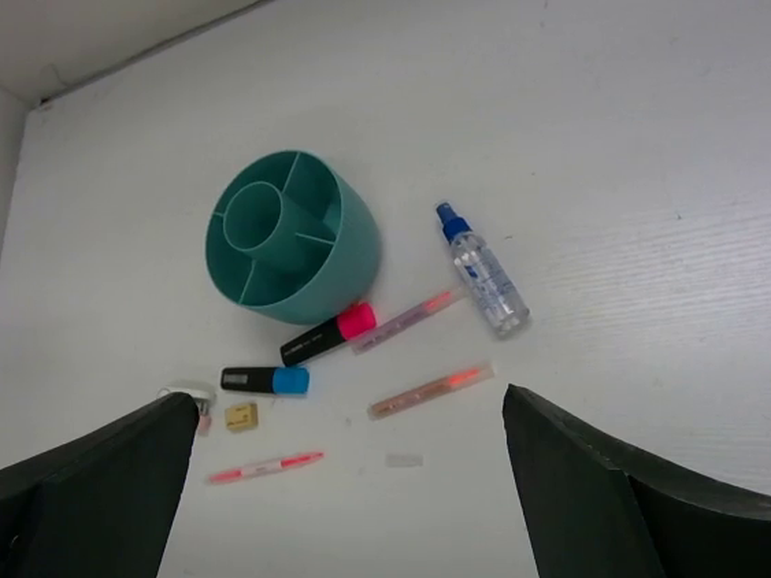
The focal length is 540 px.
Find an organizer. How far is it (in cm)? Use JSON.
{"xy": [292, 236], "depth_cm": 45.4}
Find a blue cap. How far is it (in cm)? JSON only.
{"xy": [289, 380], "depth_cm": 52.2}
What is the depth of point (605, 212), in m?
0.440
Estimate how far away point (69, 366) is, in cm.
70.4
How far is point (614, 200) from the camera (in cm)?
43.9
